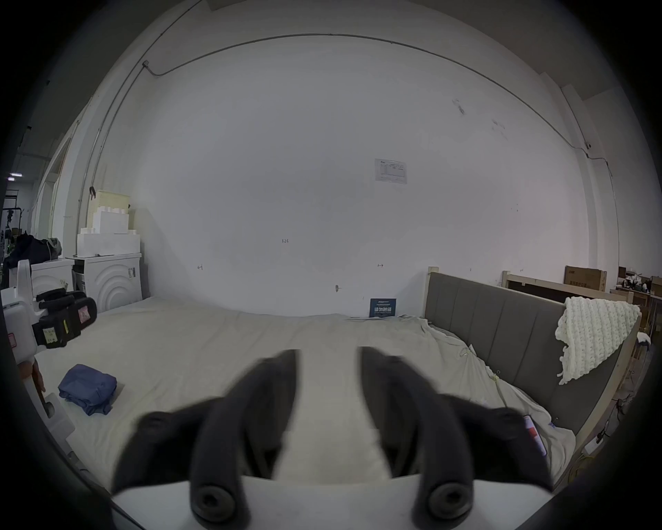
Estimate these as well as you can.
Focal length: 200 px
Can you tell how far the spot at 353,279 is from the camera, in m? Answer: ~1.24 metres
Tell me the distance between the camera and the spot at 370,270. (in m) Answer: ~1.23 metres
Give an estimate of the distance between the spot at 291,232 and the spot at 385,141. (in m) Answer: ~0.91 metres
